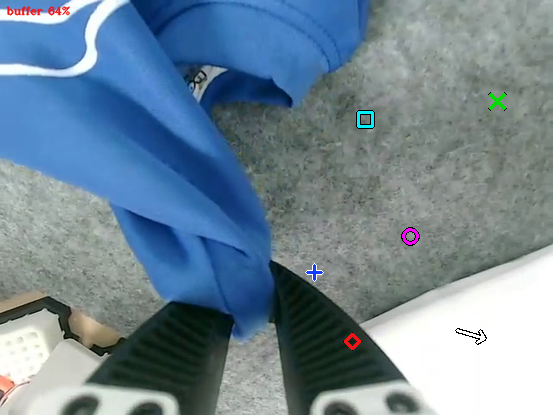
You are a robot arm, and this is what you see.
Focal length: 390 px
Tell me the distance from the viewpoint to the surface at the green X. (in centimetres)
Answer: 16.1 cm
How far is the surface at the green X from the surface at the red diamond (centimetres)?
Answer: 12.4 cm
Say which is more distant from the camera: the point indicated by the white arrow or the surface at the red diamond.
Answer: the point indicated by the white arrow
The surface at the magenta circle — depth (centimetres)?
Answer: 19.7 cm
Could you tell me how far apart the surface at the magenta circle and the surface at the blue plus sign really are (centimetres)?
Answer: 5.5 cm
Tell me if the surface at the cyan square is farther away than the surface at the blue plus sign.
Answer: no
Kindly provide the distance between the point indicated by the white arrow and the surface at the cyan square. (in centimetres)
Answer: 13.7 cm
